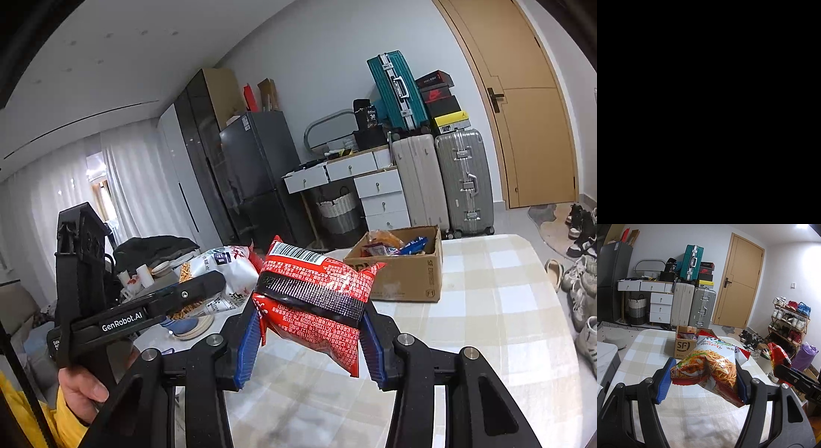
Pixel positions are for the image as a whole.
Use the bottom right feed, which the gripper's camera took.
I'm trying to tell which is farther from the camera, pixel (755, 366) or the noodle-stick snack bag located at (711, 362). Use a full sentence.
Of pixel (755, 366) and the noodle-stick snack bag located at (711, 362), the one farther from the camera is pixel (755, 366).
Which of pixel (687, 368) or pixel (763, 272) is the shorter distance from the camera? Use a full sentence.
Between pixel (687, 368) and pixel (763, 272), the lens is nearest to pixel (687, 368).
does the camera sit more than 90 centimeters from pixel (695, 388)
no
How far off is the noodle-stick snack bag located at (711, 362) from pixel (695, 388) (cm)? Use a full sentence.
As the crow flies, pixel (695, 388) to the noodle-stick snack bag located at (711, 362) is 32.6 centimeters.
